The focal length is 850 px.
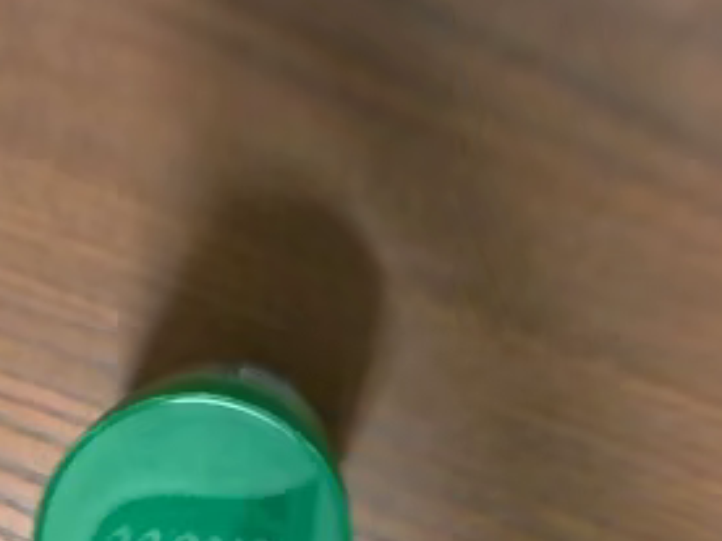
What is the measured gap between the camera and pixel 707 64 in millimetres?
275

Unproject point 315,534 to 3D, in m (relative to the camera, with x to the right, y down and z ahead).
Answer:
(-0.010, 0.055, 0.175)

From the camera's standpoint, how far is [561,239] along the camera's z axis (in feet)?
0.881

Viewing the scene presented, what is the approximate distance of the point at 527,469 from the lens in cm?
26.4

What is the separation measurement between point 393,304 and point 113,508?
0.383 ft

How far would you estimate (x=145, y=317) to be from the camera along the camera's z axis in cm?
25.4

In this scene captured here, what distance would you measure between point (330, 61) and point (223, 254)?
0.224 feet

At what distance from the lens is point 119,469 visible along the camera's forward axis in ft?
0.561

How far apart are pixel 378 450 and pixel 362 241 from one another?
6.4 cm

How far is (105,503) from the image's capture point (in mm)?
170

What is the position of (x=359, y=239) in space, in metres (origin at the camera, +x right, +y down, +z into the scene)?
(-0.001, -0.009, 0.262)

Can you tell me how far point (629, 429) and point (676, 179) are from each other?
7.9 centimetres

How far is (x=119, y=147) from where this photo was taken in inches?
10.07

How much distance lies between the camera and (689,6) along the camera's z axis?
0.276m

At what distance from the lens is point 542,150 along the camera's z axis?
0.269 m

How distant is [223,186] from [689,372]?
155 millimetres

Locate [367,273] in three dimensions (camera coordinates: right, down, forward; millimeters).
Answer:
(1, 1, 262)

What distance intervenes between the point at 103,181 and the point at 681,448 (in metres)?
0.196
